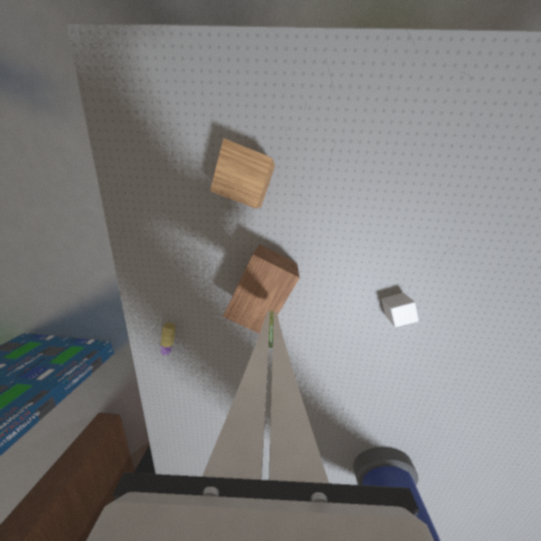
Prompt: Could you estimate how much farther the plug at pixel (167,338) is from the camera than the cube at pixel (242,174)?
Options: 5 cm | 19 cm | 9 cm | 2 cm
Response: 9 cm

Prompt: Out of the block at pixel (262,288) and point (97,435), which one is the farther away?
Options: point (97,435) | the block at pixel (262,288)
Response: point (97,435)

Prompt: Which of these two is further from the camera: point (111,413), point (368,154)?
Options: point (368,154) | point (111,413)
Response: point (111,413)

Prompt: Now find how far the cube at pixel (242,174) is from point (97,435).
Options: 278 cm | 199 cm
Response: 199 cm

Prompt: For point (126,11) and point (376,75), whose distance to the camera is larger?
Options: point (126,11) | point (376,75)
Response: point (126,11)

